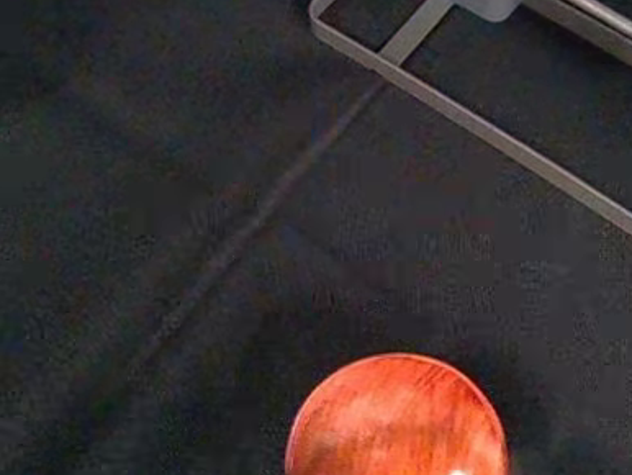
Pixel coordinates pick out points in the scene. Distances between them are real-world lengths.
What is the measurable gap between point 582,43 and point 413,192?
9.2cm

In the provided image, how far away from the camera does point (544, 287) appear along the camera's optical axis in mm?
214

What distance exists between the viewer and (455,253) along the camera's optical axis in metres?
0.220

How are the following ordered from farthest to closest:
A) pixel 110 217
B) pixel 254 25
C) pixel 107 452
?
1. pixel 254 25
2. pixel 110 217
3. pixel 107 452

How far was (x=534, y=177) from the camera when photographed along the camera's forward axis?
22.6 centimetres

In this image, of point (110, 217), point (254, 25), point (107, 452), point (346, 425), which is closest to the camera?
point (346, 425)

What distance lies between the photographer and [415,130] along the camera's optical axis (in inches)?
9.27

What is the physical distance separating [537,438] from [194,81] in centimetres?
17.6

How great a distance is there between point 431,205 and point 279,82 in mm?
75

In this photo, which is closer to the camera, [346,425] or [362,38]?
[346,425]

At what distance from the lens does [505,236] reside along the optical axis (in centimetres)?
22.1

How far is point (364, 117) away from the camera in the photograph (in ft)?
0.783

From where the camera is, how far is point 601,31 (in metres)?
0.242

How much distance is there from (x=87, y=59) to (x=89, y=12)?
23 mm

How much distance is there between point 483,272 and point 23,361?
15.7 centimetres

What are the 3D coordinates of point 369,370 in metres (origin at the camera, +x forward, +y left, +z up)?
(0.179, -0.015, -0.037)

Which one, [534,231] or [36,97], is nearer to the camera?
[534,231]

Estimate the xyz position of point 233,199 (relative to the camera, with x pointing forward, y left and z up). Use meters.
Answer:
(0.232, 0.029, 0.014)

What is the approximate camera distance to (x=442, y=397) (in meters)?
0.178

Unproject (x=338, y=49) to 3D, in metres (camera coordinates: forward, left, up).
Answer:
(0.249, -0.009, 0.072)

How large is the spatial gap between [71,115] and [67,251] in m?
0.054

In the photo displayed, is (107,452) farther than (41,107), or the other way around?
(41,107)

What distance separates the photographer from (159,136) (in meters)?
0.242
